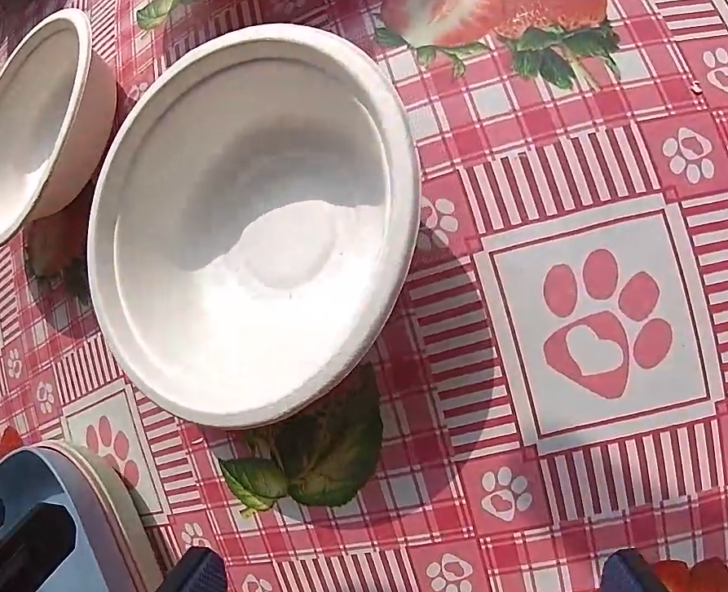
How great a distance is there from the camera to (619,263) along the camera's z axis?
0.163 metres

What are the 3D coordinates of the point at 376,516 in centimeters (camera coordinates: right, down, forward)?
(0.4, 9.1, 19.4)

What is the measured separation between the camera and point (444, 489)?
0.185 m

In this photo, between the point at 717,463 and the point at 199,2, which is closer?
the point at 717,463

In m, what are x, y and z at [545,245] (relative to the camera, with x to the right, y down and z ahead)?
(0.064, -0.020, 0.171)

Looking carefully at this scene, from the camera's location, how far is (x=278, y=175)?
19.3 centimetres

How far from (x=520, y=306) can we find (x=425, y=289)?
0.035 meters

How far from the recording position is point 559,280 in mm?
170

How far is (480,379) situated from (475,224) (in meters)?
0.057

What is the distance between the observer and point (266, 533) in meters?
0.213

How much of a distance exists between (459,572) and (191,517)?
136 mm

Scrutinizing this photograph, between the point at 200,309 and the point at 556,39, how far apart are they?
172mm

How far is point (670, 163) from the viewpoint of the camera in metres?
0.154

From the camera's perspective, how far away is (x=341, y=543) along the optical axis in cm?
20.0

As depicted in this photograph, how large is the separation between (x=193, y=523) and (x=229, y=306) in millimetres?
119

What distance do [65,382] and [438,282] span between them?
0.219m

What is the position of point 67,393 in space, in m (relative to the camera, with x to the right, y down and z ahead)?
(-0.175, 0.047, 0.255)

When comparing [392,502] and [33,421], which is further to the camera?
[33,421]

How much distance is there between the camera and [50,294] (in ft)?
0.843

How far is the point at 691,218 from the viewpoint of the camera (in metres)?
0.152
